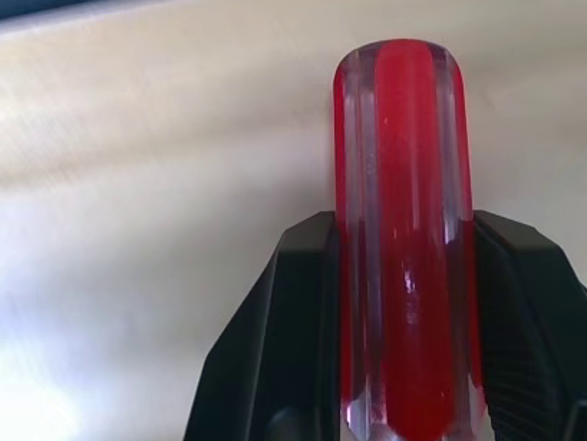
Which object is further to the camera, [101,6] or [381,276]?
[101,6]

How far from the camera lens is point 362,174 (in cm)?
9.0

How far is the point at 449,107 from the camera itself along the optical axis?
0.09m

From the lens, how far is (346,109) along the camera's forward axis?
9.4 cm

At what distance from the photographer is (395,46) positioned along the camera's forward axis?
3.58 inches

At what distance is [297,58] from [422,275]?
0.05 m

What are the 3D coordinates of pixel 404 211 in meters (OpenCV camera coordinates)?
(0.017, -0.001, 0.085)

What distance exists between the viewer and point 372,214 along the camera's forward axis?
87 millimetres

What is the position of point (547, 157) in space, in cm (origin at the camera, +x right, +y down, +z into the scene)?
(5.0, -1.2, 10.6)

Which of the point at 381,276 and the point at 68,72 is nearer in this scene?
the point at 381,276

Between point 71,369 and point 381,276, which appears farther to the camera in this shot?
point 71,369

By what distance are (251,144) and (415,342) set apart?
0.166ft

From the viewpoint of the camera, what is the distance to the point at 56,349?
0.11 m

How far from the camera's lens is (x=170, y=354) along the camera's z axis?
0.11 meters

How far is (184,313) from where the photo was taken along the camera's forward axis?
10.8cm

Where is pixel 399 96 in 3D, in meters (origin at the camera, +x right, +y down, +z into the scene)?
(0.017, -0.020, 0.089)

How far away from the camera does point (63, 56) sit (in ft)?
0.38

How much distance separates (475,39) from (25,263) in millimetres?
98

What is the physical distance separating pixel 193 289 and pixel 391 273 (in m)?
0.04

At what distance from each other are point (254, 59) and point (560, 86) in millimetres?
62

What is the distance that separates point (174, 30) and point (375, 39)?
0.04 m
